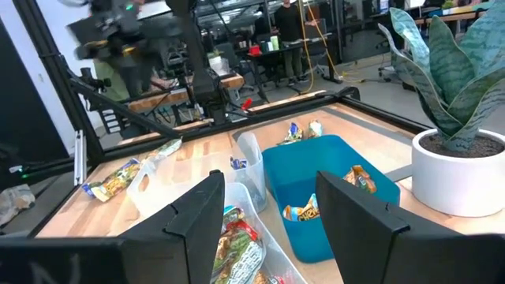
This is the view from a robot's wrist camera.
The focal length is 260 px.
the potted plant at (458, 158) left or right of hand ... right
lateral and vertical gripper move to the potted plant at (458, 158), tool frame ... 21.1 cm to the right, 5.6 cm down
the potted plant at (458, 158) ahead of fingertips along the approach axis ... 15.4 cm
